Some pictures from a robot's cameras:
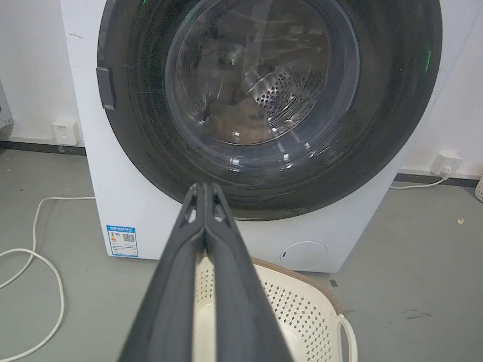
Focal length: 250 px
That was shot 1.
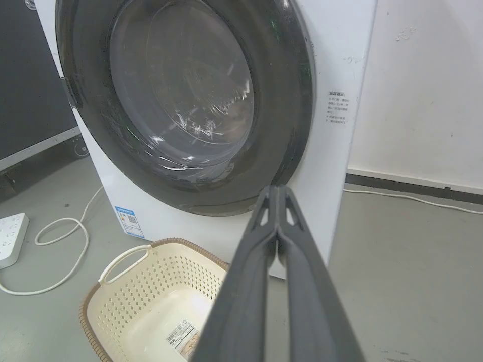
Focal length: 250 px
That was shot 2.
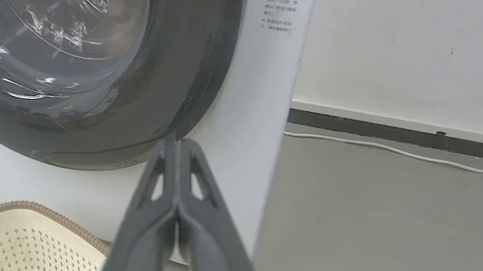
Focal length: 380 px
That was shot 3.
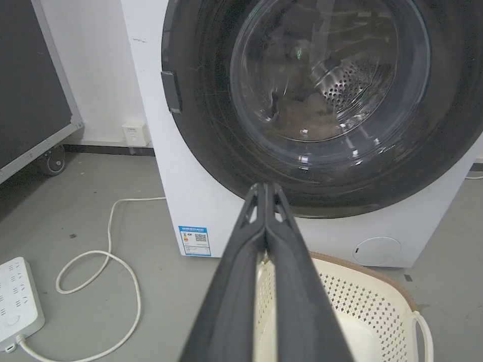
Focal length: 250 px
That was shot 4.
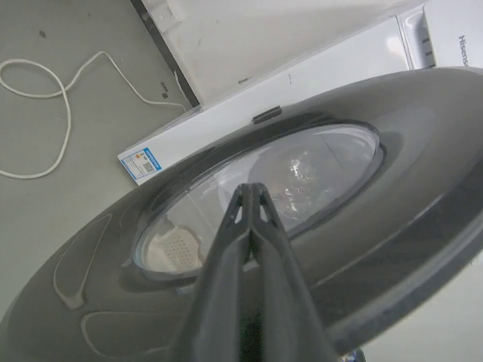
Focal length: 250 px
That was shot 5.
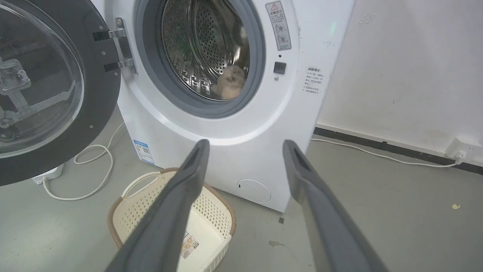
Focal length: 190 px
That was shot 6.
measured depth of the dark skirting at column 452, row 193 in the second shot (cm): 81.3
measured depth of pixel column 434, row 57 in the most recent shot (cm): 64.4
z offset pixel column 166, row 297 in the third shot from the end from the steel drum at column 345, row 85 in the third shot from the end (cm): 21.4
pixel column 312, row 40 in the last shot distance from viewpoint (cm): 30.7
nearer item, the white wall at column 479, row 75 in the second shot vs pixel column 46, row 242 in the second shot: white wall at column 479, row 75 in the second shot
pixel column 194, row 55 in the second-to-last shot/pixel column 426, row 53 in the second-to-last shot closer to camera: pixel column 426, row 53 in the second-to-last shot
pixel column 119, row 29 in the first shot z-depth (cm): 31.4
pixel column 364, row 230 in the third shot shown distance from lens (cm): 80.2
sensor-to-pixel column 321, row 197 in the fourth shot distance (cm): 45.2
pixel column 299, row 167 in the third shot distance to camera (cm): 93.4
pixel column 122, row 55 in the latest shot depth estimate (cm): 48.4
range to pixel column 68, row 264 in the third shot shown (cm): 55.4
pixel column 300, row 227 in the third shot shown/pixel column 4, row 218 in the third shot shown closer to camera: pixel column 4, row 218 in the third shot shown
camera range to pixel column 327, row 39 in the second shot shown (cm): 31.0
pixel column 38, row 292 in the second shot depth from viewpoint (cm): 69.4
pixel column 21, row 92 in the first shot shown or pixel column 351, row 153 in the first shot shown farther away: pixel column 21, row 92 in the first shot shown
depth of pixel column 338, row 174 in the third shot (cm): 92.9
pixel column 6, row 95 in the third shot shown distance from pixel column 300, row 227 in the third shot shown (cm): 58.8
